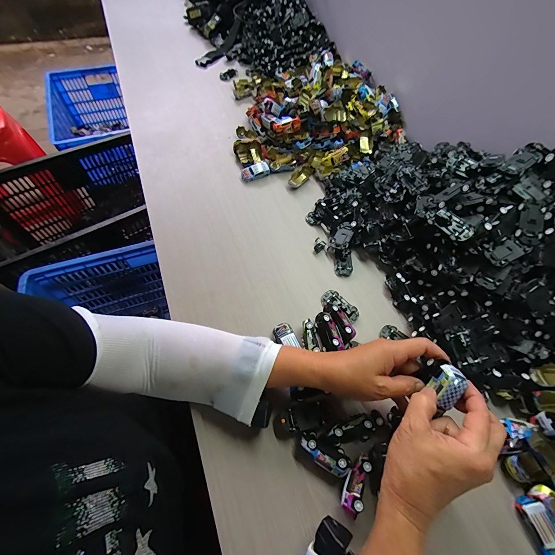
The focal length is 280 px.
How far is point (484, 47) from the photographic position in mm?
1005

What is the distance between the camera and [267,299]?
0.436 meters

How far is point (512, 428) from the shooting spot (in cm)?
34.3

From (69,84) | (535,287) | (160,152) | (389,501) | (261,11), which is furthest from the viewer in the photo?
(69,84)

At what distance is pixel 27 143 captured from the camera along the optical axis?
0.990 meters

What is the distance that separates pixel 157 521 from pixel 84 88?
5.801 ft

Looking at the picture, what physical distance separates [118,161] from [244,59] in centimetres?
69.0

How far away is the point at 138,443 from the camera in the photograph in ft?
0.846

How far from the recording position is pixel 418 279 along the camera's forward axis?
44.9cm

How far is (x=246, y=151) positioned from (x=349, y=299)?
0.393m

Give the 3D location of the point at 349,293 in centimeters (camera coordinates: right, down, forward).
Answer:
(11.8, 2.6, 44.9)

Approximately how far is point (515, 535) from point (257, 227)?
522 mm

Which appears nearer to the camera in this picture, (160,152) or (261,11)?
(160,152)

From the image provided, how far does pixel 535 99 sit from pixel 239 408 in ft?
4.233

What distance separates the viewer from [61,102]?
4.282 ft

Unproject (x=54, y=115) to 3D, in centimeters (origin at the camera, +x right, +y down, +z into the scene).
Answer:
(-107.4, -78.1, 132.7)

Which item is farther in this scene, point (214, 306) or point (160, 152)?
point (160, 152)

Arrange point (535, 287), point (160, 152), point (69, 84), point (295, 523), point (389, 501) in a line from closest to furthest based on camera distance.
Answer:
1. point (389, 501)
2. point (295, 523)
3. point (535, 287)
4. point (160, 152)
5. point (69, 84)

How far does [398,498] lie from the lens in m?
0.238

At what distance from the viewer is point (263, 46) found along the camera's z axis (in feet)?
2.620

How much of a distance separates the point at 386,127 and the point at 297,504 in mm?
703

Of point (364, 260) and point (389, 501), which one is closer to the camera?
point (389, 501)

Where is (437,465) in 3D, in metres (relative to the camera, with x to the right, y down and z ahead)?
(0.136, 0.160, 0.236)
